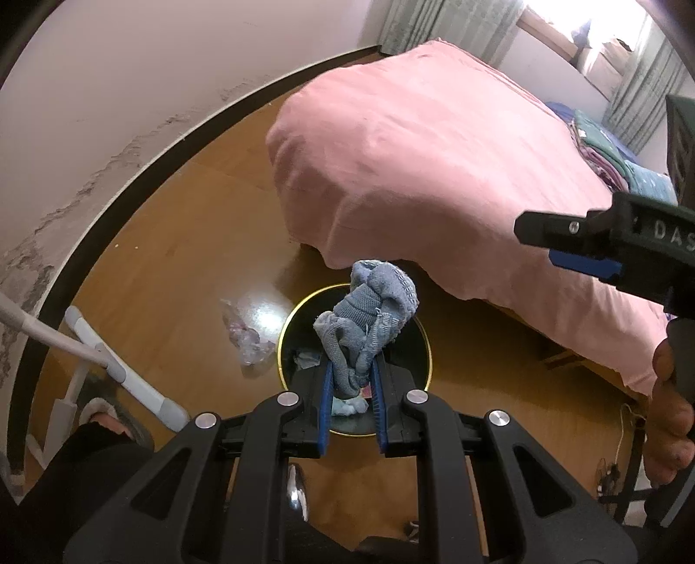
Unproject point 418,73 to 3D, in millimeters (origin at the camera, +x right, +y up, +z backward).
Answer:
(208, 629, -599)

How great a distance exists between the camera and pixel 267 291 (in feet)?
2.15

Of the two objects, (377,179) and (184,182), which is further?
(184,182)

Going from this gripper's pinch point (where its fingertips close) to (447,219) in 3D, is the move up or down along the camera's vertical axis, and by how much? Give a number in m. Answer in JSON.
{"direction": "up", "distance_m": 0.126}

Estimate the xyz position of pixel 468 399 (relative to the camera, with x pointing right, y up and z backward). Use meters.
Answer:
(0.333, -0.325, -0.636)

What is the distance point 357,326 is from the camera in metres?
0.10

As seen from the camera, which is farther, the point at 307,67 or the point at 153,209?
the point at 307,67

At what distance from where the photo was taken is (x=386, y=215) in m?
0.38

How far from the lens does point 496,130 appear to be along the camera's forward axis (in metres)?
0.56

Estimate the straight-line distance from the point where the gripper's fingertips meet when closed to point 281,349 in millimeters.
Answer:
271

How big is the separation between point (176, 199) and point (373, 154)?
28.08 inches

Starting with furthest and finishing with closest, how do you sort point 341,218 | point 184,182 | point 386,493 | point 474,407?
point 184,182 → point 474,407 → point 386,493 → point 341,218

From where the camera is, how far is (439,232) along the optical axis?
385 mm

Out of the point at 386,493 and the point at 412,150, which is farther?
the point at 386,493

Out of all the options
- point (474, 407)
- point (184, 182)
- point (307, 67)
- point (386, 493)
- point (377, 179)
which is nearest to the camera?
point (377, 179)

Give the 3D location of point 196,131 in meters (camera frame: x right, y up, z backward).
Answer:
(-0.573, 0.568, -0.763)

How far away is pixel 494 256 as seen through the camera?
1.272 ft

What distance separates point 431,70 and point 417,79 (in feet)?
0.67

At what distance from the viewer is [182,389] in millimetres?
497

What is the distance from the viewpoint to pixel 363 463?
52.8cm

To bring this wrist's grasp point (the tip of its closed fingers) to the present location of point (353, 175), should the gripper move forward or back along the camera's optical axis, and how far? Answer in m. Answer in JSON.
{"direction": "forward", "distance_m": 0.234}

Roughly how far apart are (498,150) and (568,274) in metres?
0.32

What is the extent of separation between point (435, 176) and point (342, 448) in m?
0.59

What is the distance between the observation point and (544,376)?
2.351 feet

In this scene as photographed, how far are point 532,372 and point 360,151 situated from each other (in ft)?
2.83

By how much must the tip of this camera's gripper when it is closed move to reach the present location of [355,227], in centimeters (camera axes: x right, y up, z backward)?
(1.1, 12.1, -28.6)

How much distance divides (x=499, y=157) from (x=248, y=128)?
38.58 inches
